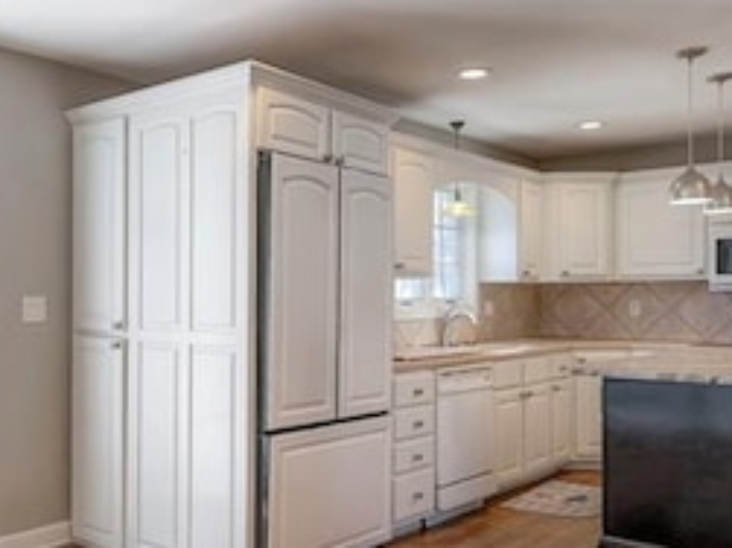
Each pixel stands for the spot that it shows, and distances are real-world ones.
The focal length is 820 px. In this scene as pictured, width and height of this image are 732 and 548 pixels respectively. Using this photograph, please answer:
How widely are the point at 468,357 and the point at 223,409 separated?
7.12ft

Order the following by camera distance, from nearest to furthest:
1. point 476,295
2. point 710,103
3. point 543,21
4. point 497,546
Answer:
1. point 543,21
2. point 497,546
3. point 710,103
4. point 476,295

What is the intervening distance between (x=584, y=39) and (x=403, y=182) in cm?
138

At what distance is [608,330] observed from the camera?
715 cm

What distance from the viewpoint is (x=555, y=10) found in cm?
363

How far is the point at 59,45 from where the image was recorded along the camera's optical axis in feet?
12.7

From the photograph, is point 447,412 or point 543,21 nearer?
point 543,21

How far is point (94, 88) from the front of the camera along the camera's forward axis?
4.35 meters

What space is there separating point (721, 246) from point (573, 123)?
139cm

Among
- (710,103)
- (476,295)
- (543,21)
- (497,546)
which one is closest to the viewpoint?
(543,21)

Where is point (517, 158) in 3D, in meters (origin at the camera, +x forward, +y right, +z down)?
(7.40, 1.27, -1.00)

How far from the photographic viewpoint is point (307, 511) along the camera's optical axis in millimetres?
3763

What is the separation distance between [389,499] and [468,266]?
2.73 meters

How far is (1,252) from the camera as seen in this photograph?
3864 millimetres

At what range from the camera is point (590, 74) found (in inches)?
185

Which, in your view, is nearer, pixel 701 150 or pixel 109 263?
pixel 109 263

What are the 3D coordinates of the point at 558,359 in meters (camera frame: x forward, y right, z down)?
(6.38, 1.39, 0.65)

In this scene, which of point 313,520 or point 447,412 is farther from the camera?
point 447,412

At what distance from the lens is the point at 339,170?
3985 mm

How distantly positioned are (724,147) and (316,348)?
13.8 ft

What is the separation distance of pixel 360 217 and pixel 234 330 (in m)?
0.95

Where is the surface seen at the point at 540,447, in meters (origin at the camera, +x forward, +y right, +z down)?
(6.06, 1.21, 1.24)

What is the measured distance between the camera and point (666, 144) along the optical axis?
685cm
